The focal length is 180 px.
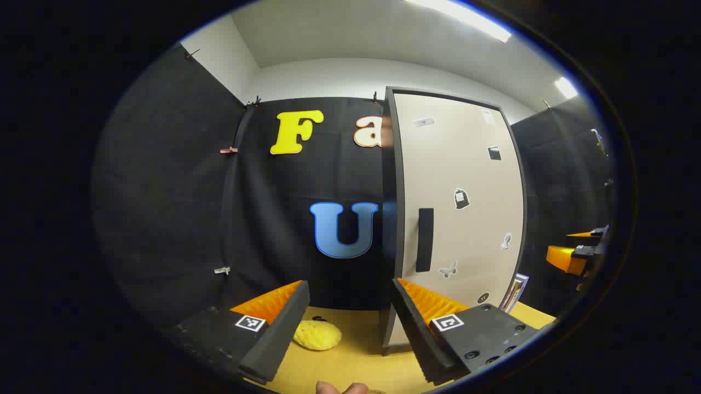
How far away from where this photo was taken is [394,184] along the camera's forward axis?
1.256 ft

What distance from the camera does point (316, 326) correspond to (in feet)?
1.625

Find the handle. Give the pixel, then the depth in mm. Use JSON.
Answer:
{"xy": [424, 239], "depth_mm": 325}

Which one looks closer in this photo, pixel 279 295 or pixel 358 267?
pixel 279 295

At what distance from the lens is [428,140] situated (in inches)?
14.36

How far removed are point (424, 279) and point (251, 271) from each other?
2.881 feet

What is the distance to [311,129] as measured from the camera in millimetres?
890

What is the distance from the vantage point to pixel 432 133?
36.5 centimetres

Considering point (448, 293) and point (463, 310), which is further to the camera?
point (448, 293)

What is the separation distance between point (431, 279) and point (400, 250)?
4.79 inches

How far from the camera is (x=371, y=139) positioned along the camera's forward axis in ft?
2.966

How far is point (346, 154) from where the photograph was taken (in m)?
0.890

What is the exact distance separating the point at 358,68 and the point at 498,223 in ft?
4.568

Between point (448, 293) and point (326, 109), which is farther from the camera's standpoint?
point (326, 109)

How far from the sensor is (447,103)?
36.8cm

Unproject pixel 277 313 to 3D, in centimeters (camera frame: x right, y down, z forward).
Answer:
(-4.6, 8.2, 8.2)

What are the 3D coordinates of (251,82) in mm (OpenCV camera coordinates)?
(-777, -1058, 917)

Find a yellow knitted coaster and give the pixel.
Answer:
(317, 335)

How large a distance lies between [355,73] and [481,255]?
54.84 inches
